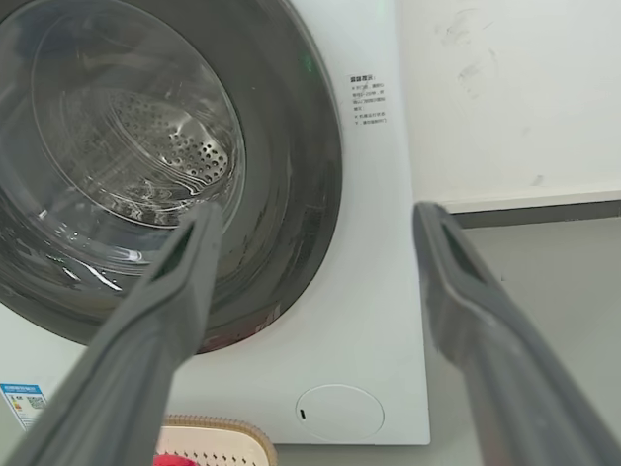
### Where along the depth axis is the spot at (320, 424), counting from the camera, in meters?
0.67 meters

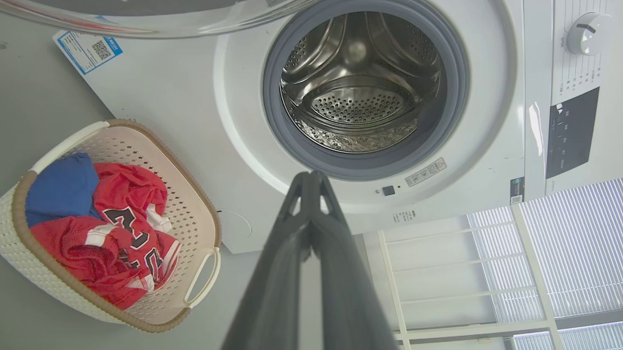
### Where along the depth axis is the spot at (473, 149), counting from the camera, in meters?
0.47 meters

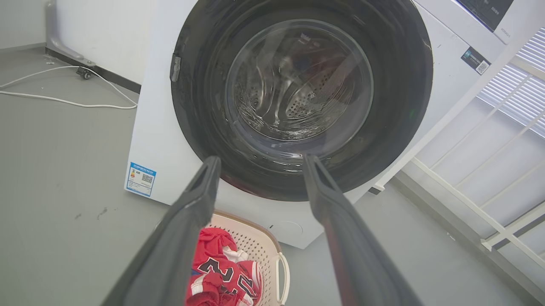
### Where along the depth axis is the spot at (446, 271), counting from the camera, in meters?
1.06 meters

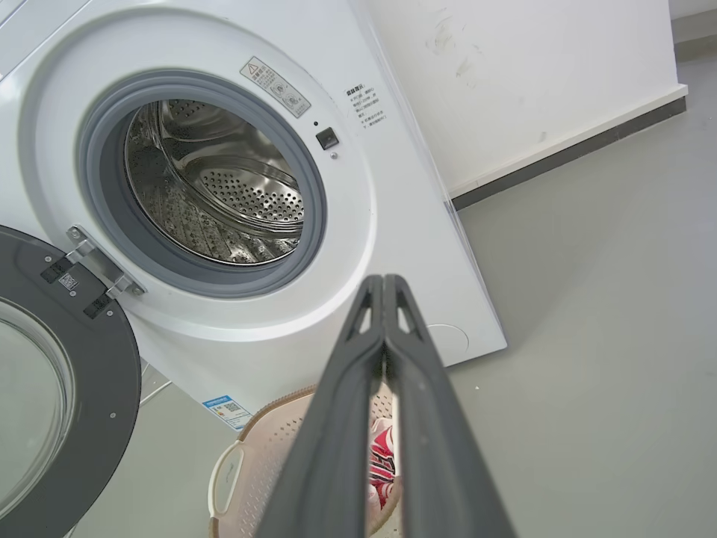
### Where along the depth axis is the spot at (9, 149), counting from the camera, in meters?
0.48 meters

